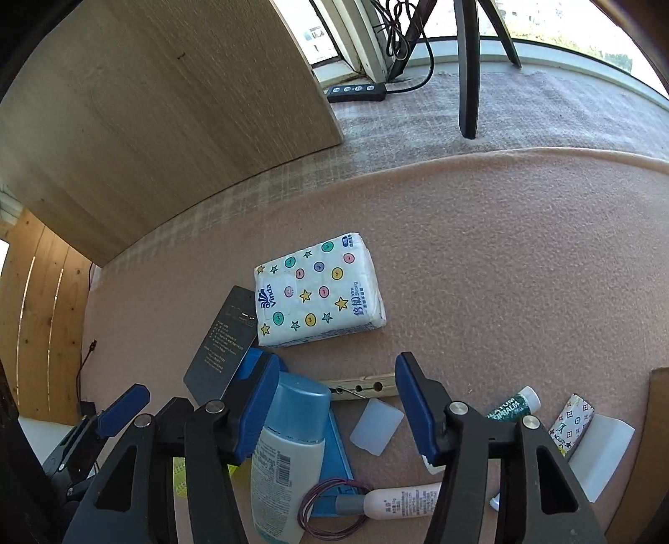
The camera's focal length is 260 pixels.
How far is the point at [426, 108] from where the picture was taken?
around 0.192 m

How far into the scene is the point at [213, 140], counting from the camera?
around 0.197 m

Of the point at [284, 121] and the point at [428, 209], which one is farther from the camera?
the point at [284, 121]

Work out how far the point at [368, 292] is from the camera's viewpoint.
around 0.136 m

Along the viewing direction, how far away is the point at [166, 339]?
around 0.227 m

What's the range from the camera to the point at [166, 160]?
around 0.208 m

